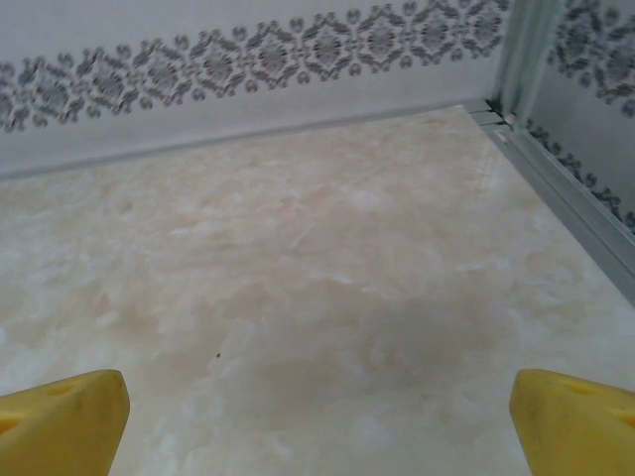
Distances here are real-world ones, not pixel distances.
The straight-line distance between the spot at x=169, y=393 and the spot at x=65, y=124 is 359 mm.
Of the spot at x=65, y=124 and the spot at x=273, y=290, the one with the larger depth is the spot at x=65, y=124.
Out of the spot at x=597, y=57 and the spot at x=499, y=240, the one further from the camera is the spot at x=597, y=57.
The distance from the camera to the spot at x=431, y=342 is 250 mm.
